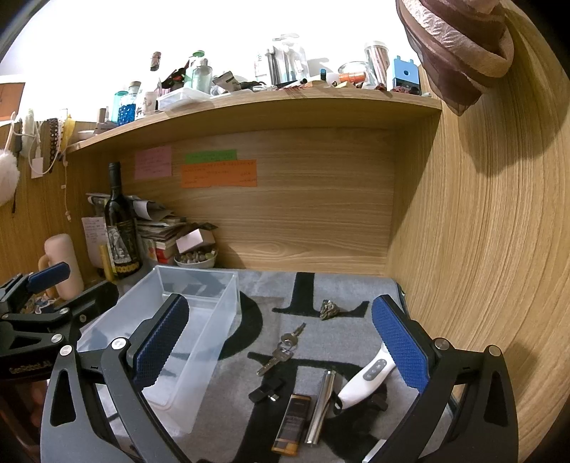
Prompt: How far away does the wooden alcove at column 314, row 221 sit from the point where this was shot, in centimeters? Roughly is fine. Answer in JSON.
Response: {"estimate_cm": 50}

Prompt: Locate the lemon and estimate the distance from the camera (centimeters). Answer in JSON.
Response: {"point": null, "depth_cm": null}

